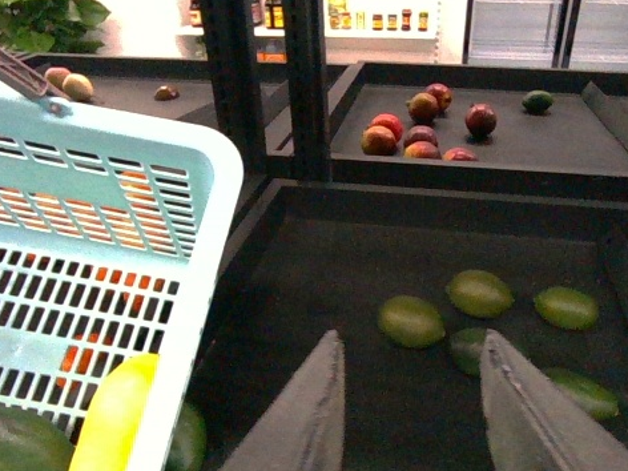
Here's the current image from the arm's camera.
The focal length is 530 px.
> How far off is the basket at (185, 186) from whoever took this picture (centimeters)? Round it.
39
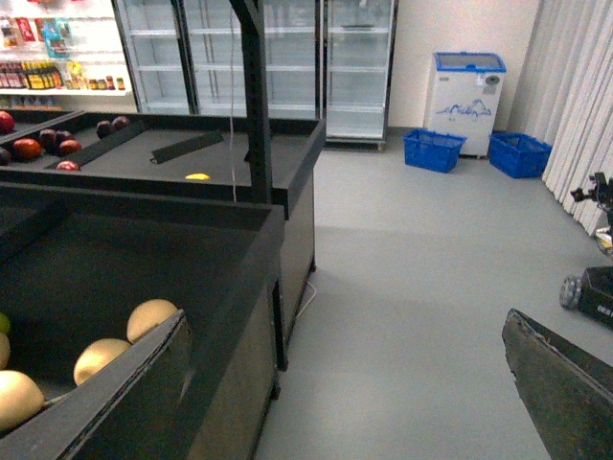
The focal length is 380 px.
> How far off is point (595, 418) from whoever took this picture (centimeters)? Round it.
7
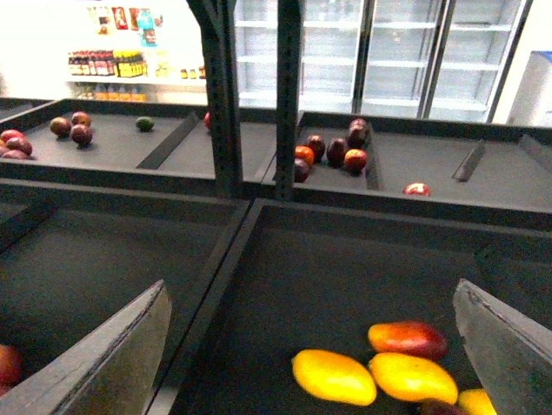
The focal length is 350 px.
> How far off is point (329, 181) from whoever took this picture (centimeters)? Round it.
110
